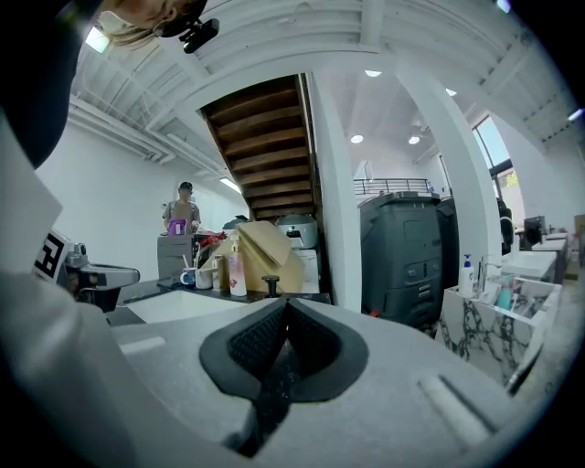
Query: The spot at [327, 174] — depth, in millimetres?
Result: roughly 1168 mm
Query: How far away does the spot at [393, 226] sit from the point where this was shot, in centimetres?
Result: roughly 72.0 cm
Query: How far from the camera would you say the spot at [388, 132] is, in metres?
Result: roughly 4.061 m
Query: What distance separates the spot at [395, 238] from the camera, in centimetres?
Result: roughly 70.9 cm
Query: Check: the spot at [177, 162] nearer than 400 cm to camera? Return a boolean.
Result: true
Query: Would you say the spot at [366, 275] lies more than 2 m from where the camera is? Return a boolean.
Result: false
